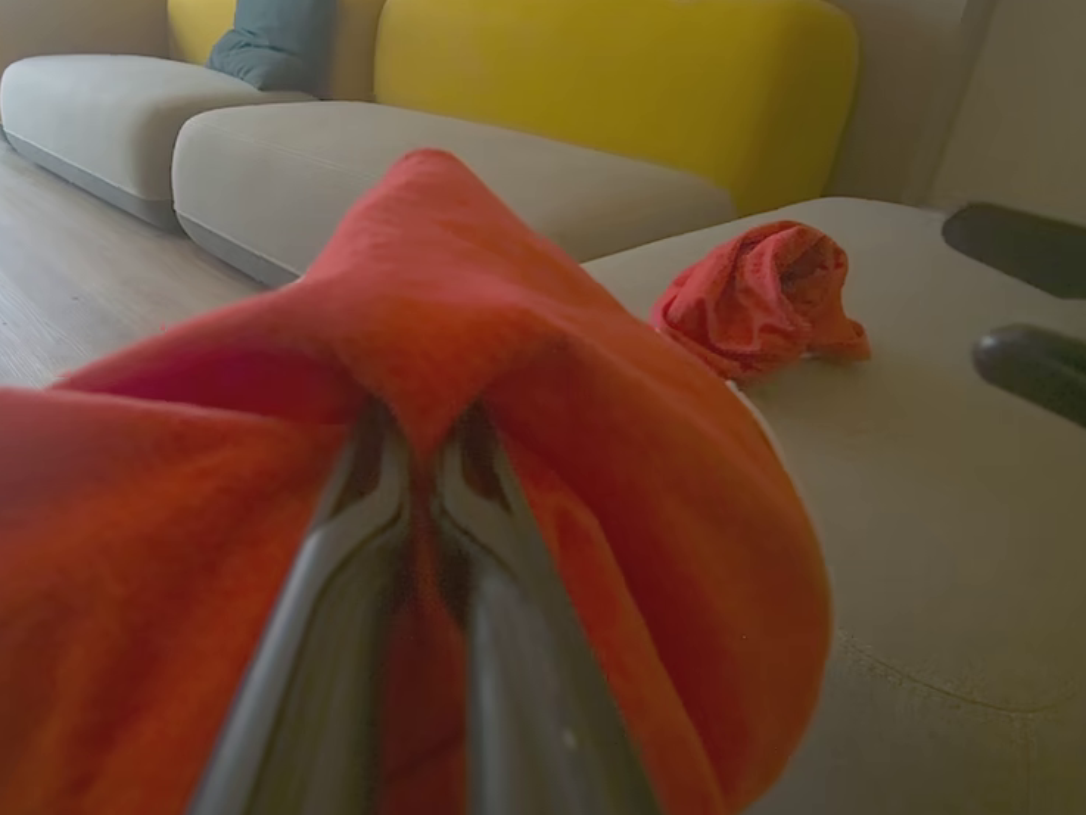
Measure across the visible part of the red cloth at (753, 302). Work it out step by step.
Actual span: about 10.0 cm
Edge pixels: (741, 235), (766, 372)
Span in pixels = sqrt((766 - 741)^2 + (372 - 235)^2) = 139 px
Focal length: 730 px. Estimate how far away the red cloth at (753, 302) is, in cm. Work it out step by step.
Distance = focal length * actual span / span in pixels = 730 * 10.0 / 139 = 52.5 cm
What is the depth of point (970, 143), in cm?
140.3
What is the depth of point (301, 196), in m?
1.269
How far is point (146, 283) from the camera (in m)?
1.509
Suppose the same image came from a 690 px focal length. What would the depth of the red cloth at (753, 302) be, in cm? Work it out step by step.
Distance = focal length * actual span / span in pixels = 690 * 10.0 / 139 = 49.6 cm
